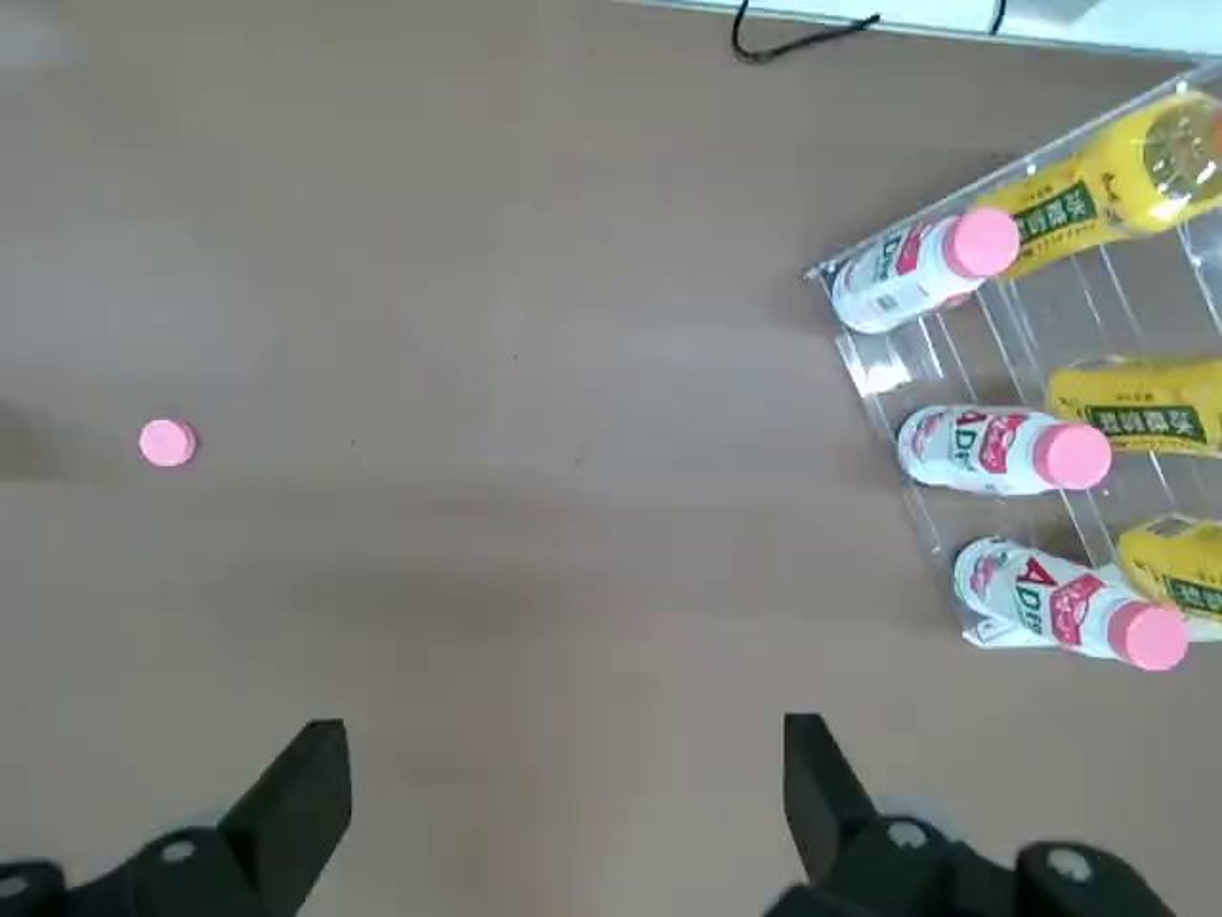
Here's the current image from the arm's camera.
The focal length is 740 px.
How wide do my fingers need to spread to hold the round pink cap seen at (982,239)?
~42 mm
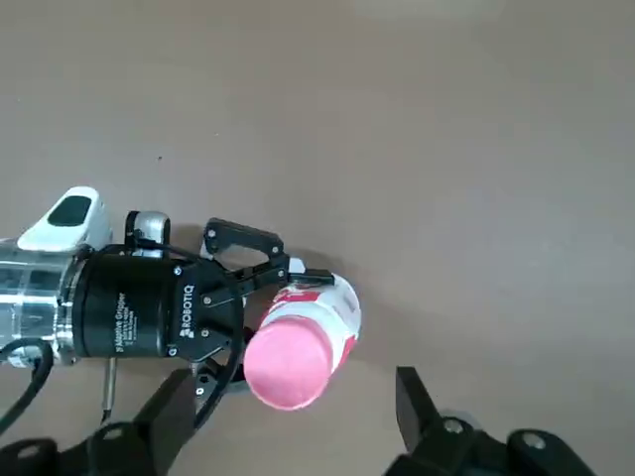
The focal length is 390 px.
How wide do my fingers need to spread to hold the pink cap?
~45 mm
